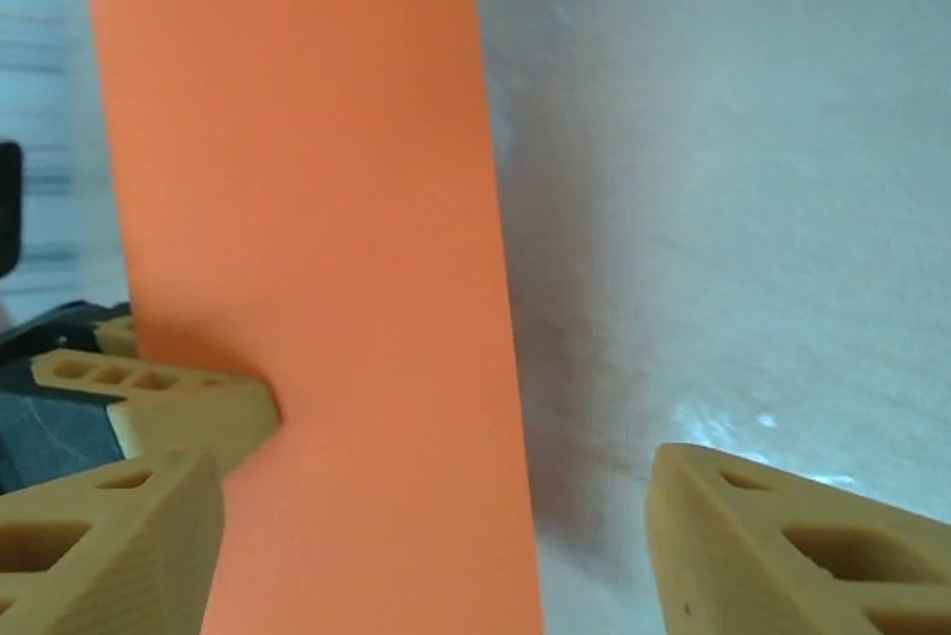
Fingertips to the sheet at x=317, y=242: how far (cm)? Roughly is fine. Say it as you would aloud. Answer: ten centimetres
